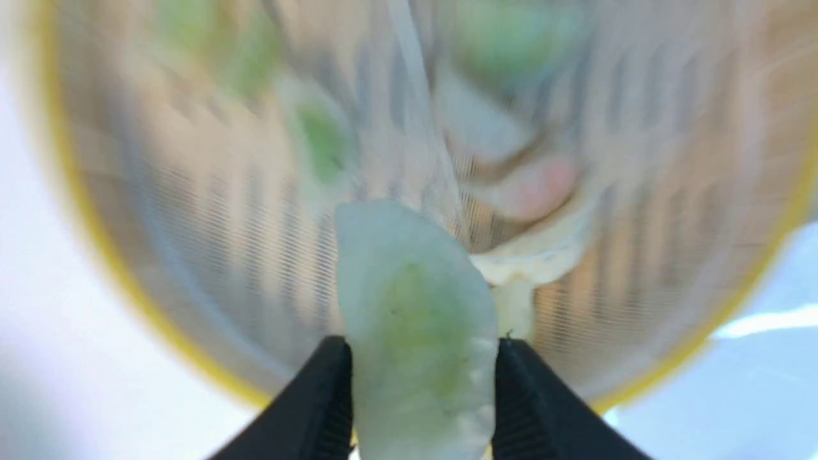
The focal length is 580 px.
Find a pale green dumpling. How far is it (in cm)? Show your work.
Location: (418, 314)
Edges: (345, 332), (496, 328)
Apparent size = sqrt((496 - 345)**2 + (332 - 328)**2) = 151 px
Actual size ~ 3.1 cm
Distance from the camera = focal length * actual size / apparent size = 580 * 3.1 / 151 = 11.9 cm
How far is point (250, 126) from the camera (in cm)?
22.9
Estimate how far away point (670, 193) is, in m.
0.247
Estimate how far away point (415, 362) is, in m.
0.113
